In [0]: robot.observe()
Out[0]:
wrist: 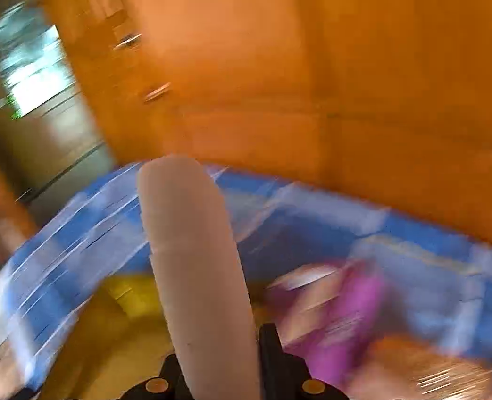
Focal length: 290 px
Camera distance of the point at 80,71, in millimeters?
That's 1441 mm.
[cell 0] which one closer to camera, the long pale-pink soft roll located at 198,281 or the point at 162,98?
The long pale-pink soft roll located at 198,281 is closer to the camera.
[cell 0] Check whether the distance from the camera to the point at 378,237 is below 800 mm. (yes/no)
Yes
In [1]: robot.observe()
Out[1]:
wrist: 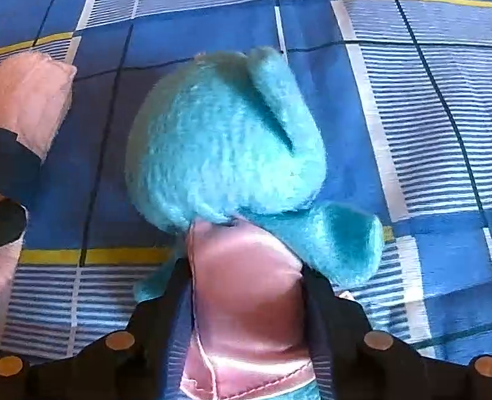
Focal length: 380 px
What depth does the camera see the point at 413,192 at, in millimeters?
Approximately 147 mm.
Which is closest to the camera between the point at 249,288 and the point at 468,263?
Should be the point at 249,288.
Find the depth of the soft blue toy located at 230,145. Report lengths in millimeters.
The soft blue toy located at 230,145 sits about 100 mm away.
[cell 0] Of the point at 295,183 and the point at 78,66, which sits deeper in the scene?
The point at 78,66, by depth.
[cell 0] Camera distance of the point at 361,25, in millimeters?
The point at 361,25 sits about 304 mm away.
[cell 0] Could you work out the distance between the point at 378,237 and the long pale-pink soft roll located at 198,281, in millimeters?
About 373 mm.
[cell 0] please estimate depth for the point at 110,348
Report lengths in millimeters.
Close to 333 mm.
